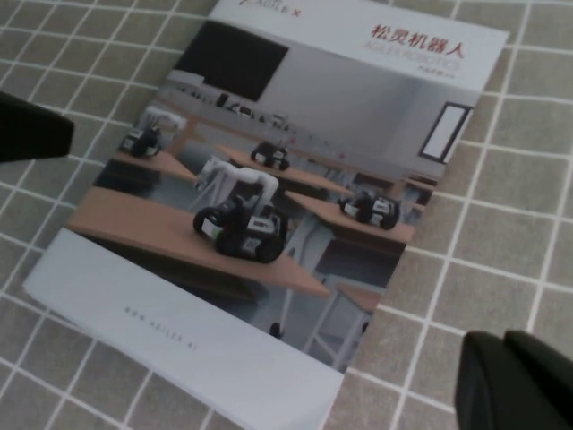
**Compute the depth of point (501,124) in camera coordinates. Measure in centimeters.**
34.0 centimeters.

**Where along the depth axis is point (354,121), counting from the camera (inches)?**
14.3 inches.

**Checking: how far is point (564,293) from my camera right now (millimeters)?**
284 millimeters.

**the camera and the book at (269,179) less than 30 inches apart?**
Yep.

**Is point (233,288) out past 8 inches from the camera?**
Yep.

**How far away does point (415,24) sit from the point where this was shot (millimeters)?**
389 millimeters.

